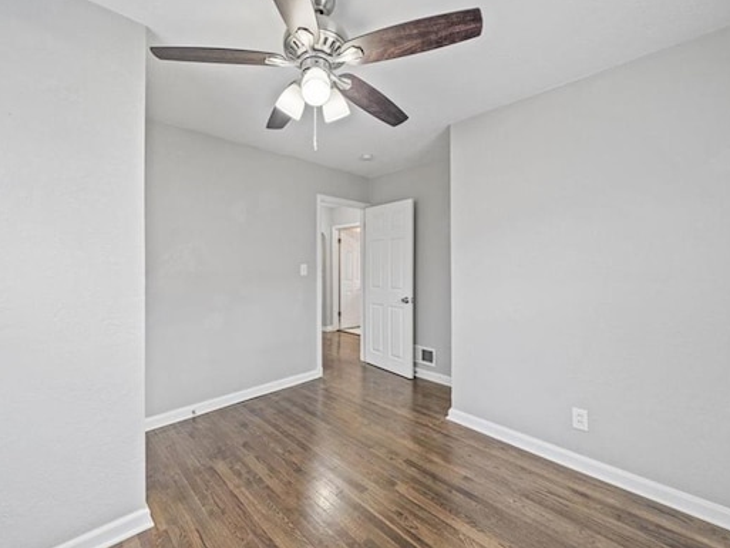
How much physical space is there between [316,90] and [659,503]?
2.73m

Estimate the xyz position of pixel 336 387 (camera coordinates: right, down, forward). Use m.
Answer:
(-0.32, 1.20, 3.48)

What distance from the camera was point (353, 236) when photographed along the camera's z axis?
7.02 meters

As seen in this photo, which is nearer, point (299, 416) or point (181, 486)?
point (181, 486)

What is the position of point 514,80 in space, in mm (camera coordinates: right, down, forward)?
(920, -1209, 2226)

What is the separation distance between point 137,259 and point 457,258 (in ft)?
7.41

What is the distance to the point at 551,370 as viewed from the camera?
91.7 inches

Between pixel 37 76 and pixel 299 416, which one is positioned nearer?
pixel 37 76

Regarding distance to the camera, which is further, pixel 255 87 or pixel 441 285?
pixel 441 285

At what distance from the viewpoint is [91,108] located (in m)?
1.42

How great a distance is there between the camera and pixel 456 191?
9.35 ft

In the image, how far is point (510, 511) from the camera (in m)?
1.78

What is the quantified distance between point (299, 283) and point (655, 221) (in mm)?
2864

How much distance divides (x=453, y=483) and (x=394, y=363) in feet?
6.79

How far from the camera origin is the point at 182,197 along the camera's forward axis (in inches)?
107

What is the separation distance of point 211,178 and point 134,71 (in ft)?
4.56

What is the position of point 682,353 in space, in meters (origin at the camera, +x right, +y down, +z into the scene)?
(1.65, 0.43, 1.90)

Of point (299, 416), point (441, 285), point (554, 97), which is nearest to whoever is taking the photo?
point (554, 97)

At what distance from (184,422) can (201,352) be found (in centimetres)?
57

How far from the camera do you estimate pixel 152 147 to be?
8.37 ft

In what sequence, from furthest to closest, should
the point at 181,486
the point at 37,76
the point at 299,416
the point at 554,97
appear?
the point at 299,416, the point at 554,97, the point at 181,486, the point at 37,76

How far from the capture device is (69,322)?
52.7 inches

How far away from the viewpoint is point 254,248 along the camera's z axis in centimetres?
323
